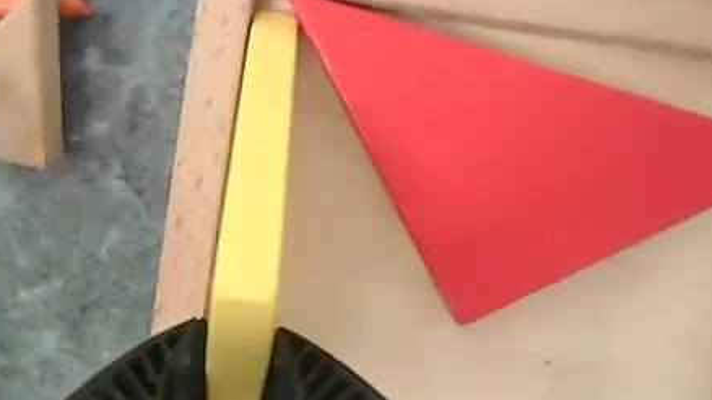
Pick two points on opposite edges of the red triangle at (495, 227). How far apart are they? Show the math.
Actual size ≈ 4.8 cm
Edge pixels: (466, 323), (545, 68)
Apparent size = sqrt((545 - 466)^2 + (323 - 68)^2) = 267 px
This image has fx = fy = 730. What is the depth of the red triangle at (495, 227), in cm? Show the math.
Distance from the camera = focal length * actual size / apparent size = 730 * 4.8 / 267 = 13.1 cm
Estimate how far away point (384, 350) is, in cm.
14.3
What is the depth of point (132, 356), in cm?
11.2
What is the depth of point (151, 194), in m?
0.149
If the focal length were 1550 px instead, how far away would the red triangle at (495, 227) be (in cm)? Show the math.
Distance from the camera = focal length * actual size / apparent size = 1550 * 4.8 / 267 = 27.9 cm
